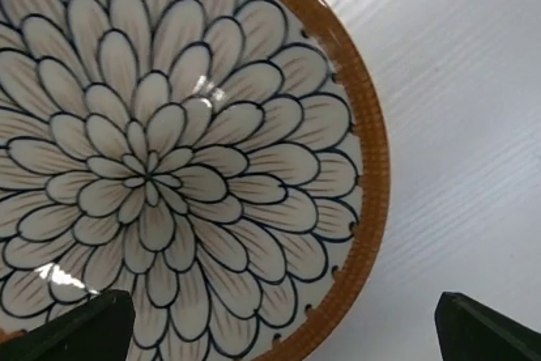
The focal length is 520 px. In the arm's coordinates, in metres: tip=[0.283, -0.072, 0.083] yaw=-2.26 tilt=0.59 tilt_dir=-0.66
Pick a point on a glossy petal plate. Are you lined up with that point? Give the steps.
Glossy petal plate: at (118, 101)
Spot straight below the gripper: (284, 221)
Gap right in the image: about -0.073 m
Gap up in the image: about 0.054 m
Image right, in the arm's axes = (cos(yaw), sin(yaw)) = (cos(-2.26), sin(-2.26)) = (-0.636, -0.772)
Image up, in the arm's axes = (-sin(yaw), cos(yaw)) = (0.772, -0.636)
Move = gap right * image right + gap up * image up = -0.073 * (-0.636, -0.772) + 0.054 * (0.772, -0.636) = (0.088, 0.022) m
New position = tip + move = (0.283, -0.072) + (0.088, 0.022) = (0.371, -0.050) m
Length of the move = sqrt(0.088^2 + 0.022^2) = 0.091 m
Lined up (within 0.02 m)? 0.091 >= 0.02, so no
